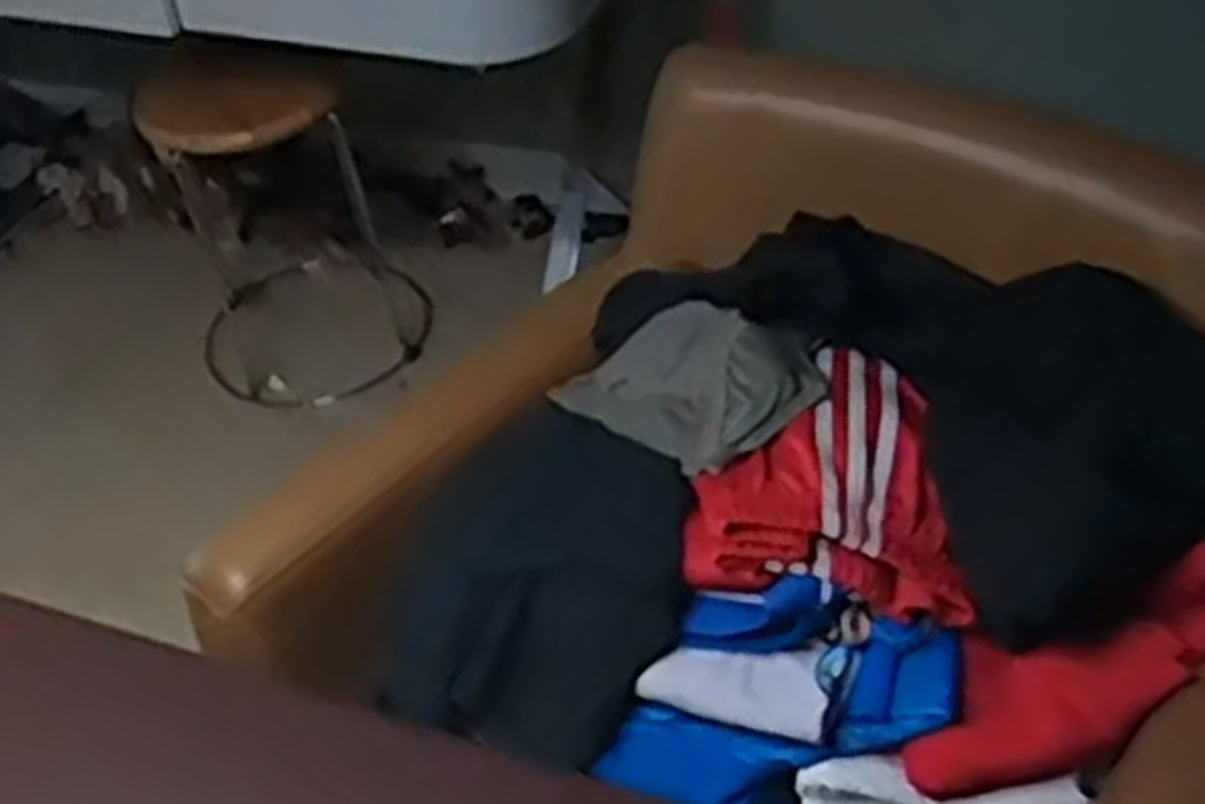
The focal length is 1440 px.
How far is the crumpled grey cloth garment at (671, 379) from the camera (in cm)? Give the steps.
Endpoints: (550, 397), (826, 383)
Actual size: about 19.6 cm
Apparent size = sqrt((826 - 550)^2 + (397 - 383)^2) = 276 px
Distance from the camera = focal length * actual size / apparent size = 1440 * 19.6 / 276 = 102.3 cm
